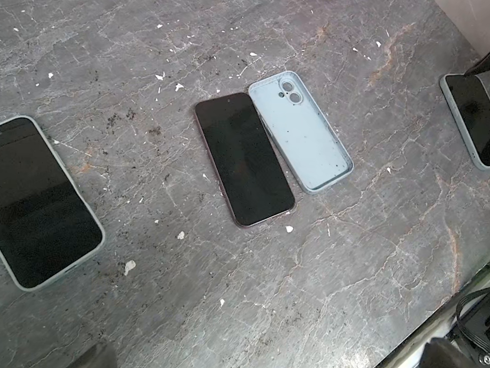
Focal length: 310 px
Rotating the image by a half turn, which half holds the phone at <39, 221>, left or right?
right
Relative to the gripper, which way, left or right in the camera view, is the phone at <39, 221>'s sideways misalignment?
left
